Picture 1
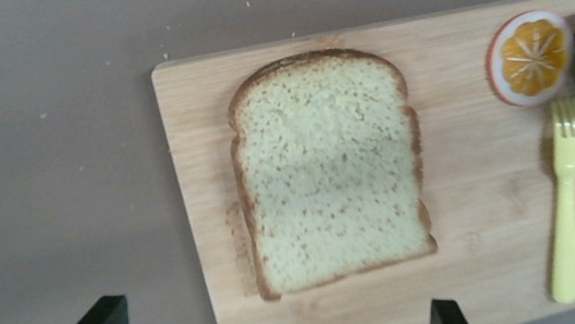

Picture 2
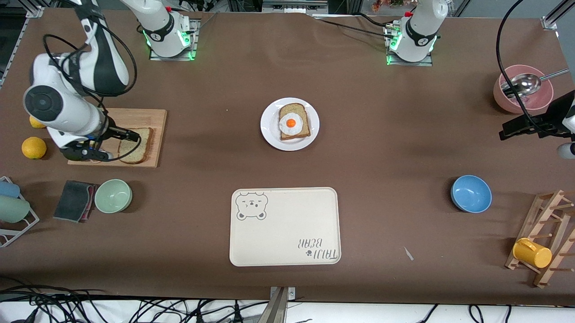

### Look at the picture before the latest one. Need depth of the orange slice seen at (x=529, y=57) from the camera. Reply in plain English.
Maybe 12.2 inches.

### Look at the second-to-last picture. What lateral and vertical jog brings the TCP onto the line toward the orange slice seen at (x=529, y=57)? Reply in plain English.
Approximately 5.5 inches right and 3.3 inches up.

